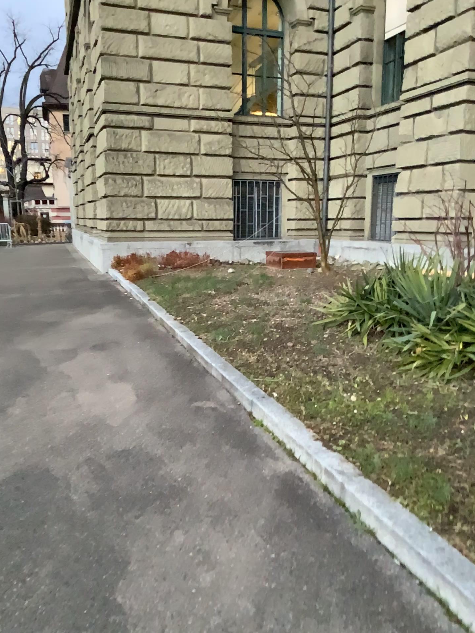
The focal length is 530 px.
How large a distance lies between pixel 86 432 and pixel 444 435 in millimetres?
2262

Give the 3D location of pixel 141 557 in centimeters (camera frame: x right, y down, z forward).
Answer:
(-41, 103, 227)

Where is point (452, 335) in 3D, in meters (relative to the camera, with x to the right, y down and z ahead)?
(1.78, 0.16, 4.36)

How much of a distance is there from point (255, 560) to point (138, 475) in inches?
37.5

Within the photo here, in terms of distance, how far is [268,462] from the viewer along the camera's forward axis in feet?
10.2

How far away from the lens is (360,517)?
2452 mm

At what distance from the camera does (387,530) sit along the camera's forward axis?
2281mm

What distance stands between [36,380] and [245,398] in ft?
6.28

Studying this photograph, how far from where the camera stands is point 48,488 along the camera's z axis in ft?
9.27

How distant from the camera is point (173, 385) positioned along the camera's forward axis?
14.5 ft

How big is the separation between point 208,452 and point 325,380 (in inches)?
53.8

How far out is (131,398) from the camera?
4.15 m

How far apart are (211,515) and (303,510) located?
1.50 ft

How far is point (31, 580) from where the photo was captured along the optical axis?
214 cm

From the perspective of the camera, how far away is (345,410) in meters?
3.62

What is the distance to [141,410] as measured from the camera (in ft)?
12.8

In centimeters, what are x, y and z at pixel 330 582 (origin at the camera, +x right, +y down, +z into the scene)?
(37, 107, 213)

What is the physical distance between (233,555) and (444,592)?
2.79 ft
